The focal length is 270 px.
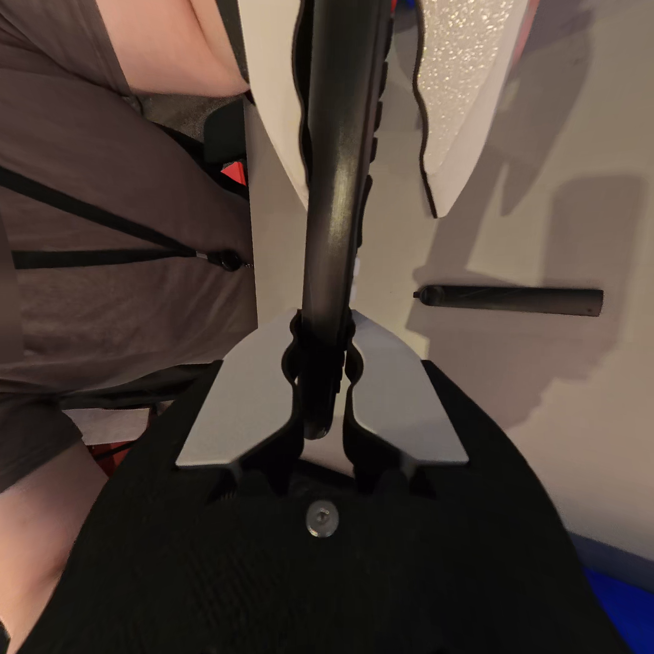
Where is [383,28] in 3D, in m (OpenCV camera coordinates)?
(0.014, -0.076, 0.070)

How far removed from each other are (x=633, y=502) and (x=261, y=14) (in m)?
0.360

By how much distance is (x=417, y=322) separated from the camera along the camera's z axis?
273 mm

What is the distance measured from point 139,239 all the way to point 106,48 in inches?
6.78

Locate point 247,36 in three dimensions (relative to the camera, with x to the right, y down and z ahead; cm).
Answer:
(-2.8, -10.2, 9.6)

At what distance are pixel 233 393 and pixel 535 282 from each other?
0.246 m

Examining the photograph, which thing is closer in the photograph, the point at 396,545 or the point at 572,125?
the point at 396,545

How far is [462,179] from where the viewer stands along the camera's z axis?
0.096 meters

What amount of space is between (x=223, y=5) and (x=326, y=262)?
9.5 cm

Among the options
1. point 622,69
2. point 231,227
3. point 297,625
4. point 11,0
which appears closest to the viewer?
point 297,625

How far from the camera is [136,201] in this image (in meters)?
0.312

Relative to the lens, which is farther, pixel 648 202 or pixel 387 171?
pixel 387 171

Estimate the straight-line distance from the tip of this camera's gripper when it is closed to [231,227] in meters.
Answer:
0.337

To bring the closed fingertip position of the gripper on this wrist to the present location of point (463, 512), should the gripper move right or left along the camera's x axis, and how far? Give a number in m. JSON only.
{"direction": "right", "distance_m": 0.028}

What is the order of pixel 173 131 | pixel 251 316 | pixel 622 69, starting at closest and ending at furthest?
pixel 622 69, pixel 251 316, pixel 173 131

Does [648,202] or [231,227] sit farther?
[231,227]

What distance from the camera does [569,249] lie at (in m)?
0.208

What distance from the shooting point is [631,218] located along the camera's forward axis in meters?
0.189

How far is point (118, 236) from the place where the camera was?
1.007ft

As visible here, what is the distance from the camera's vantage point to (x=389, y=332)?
109mm

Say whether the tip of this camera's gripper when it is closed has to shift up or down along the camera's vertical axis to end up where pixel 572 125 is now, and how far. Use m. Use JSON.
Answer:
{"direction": "up", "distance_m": 0.140}

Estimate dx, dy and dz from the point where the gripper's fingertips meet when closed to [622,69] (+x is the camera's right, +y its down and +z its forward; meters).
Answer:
(0.199, -0.166, 0.039)

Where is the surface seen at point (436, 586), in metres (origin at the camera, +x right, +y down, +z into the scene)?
(0.017, 0.040, 0.042)

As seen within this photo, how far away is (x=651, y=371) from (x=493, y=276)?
12.1 centimetres

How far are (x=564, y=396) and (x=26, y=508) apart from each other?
0.452 m

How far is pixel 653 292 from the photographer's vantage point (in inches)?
7.38

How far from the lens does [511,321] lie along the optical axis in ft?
0.761
